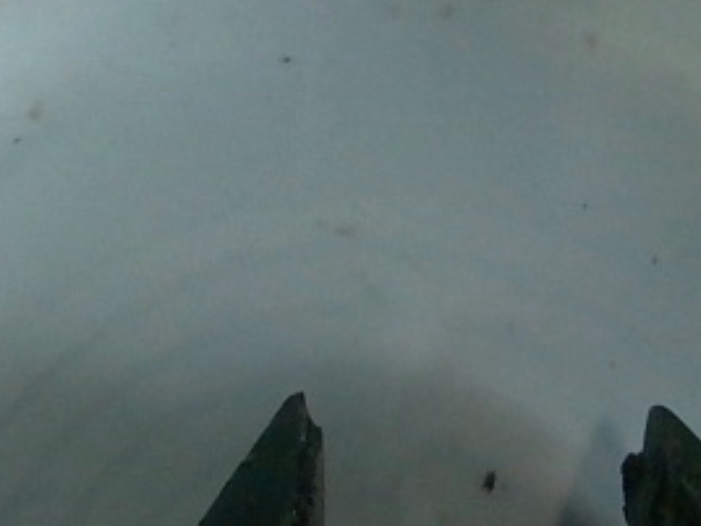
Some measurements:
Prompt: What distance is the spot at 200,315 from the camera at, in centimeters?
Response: approx. 12.1 cm

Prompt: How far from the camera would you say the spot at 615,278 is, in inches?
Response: approx. 4.6 in

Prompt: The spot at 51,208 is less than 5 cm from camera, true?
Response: no

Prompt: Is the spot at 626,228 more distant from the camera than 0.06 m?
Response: yes

